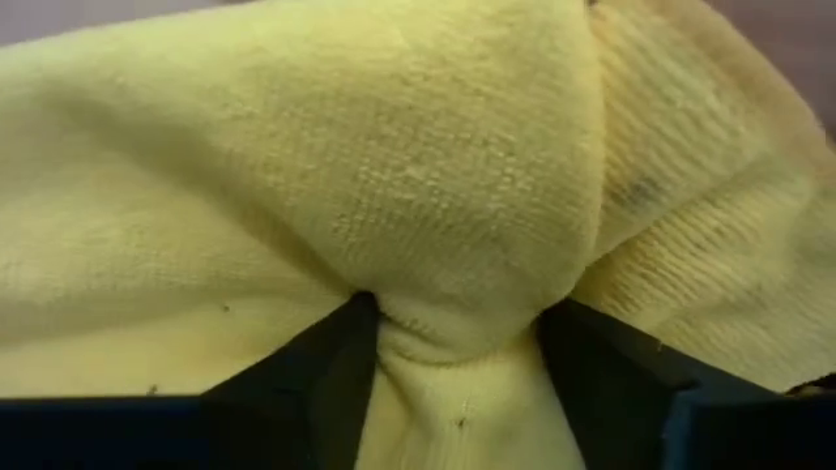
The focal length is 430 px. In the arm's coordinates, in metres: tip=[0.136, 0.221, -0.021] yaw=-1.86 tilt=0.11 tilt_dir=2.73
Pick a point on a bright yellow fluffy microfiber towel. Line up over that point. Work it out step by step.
Bright yellow fluffy microfiber towel: at (480, 158)
Going straight down, the gripper lands at: (466, 308)
Offset right in the picture ≈ 0.000 m
Offset up in the picture ≈ 0.043 m
Picture right, in the arm's axes = (cos(yaw), sin(yaw)) = (cos(-1.86), sin(-1.86)) = (-0.285, -0.958)
Picture up, in the arm's axes = (-sin(yaw), cos(yaw)) = (0.958, -0.285)
Move = offset right · picture right + offset up · picture up = 0.000 · (-0.285, -0.958) + 0.043 · (0.958, -0.285) = (0.041, -0.012) m
New position = tip + move = (0.136, 0.221) + (0.041, -0.012) = (0.177, 0.209) m
Distance to move = √(0.041² + (-0.012)²) = 0.043 m
Already lined up (within 0.02 m)? 0.043 ≥ 0.02, so no
